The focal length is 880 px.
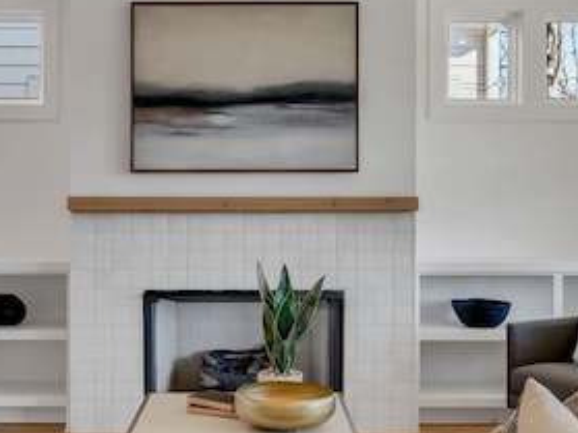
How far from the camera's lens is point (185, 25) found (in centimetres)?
429

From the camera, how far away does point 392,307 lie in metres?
4.39

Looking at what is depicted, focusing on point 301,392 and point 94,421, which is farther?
point 94,421

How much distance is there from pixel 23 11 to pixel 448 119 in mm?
2440

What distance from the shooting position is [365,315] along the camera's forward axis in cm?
438

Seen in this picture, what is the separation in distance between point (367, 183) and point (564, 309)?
54.1 inches

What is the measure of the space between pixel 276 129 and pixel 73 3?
46.4 inches

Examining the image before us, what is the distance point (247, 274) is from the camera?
4344mm

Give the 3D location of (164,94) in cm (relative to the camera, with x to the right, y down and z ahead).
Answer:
(-61, -60, 431)

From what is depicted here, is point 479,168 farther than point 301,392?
Yes

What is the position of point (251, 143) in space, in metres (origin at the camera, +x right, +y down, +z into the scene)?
(-0.19, -0.36, 4.34)

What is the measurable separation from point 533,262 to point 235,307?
1.55m

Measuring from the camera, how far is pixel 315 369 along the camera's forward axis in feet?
14.9

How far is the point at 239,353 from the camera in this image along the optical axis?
14.6ft

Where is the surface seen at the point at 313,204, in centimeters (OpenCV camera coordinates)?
(12, -6, 431)

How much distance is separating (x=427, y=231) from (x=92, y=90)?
199 cm

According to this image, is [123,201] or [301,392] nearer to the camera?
[301,392]

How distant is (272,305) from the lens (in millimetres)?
3935

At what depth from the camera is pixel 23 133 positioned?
15.9ft

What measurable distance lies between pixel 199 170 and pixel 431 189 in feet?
4.53

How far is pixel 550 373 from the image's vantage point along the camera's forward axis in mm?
3766
